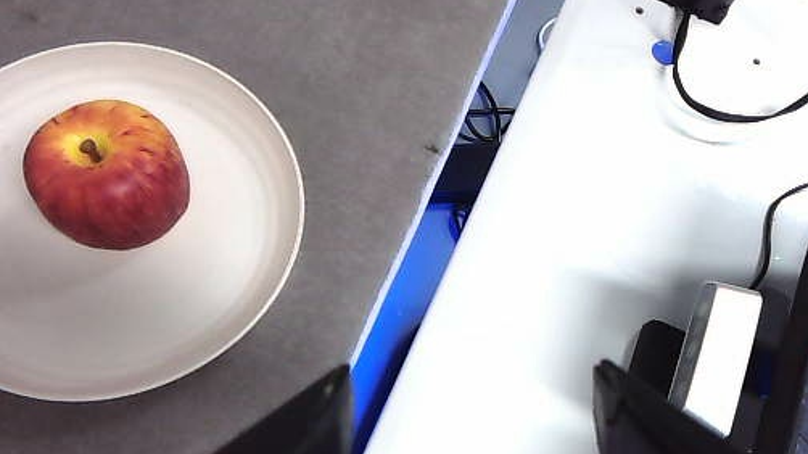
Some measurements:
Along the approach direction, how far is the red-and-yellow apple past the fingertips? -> 23.2 centimeters ahead.
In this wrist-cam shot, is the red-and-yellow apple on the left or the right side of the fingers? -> I'd say left.
